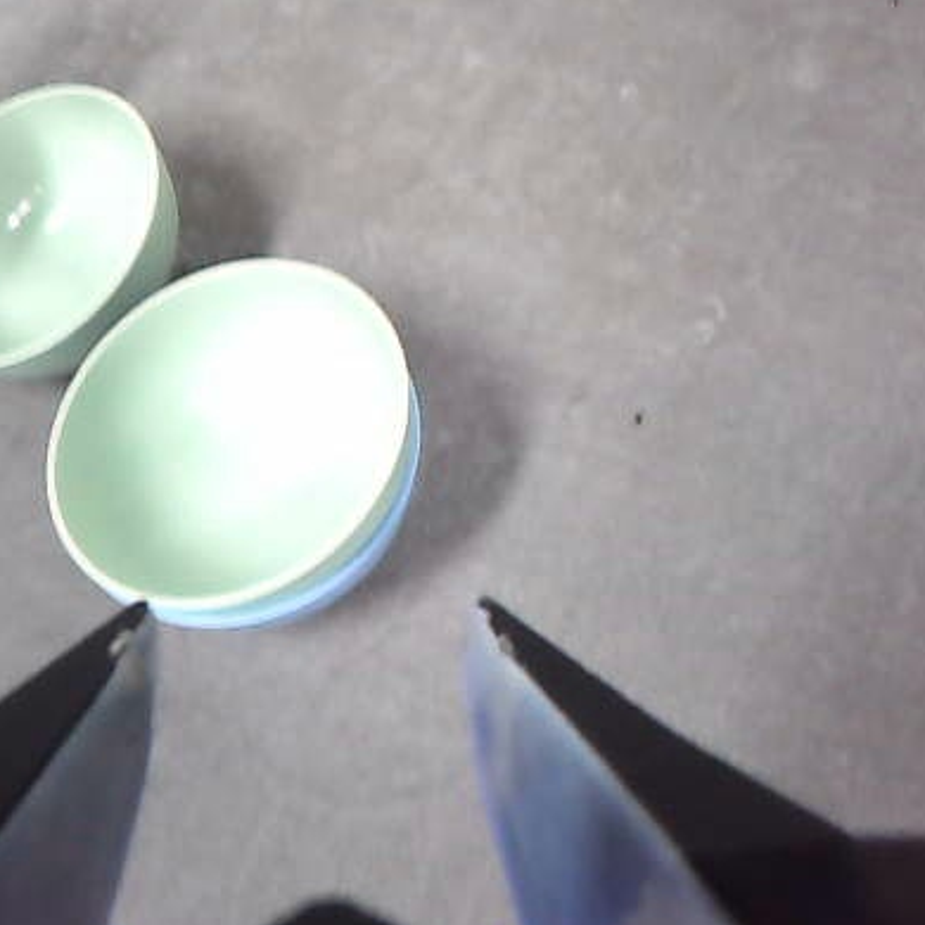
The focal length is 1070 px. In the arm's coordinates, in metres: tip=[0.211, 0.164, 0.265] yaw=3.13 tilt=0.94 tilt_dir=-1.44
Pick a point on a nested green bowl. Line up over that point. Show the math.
Nested green bowl: at (228, 428)
Going straight down, the gripper lands at: (454, 915)
Error right in the picture ≈ -0.075 m
Error up in the picture ≈ 0.172 m
Picture right, in the arm's axes = (cos(yaw), sin(yaw)) = (cos(3.13), sin(3.13)) = (-1.000, 0.012)
Picture up, in the arm's axes = (-sin(yaw), cos(yaw)) = (-0.012, -1.000)
Move = error right * picture right + error up * picture up = -0.075 * (-1.000, 0.012) + 0.172 * (-0.012, -1.000) = (0.073, -0.173) m
Goal = tip + move = (0.211, 0.164) + (0.073, -0.173) = (0.284, -0.009) m
Length of the move = sqrt(0.073^2 + (-0.173)^2) = 0.188 m
Lined up already (within 0.02 m)? 0.188 >= 0.02, so no
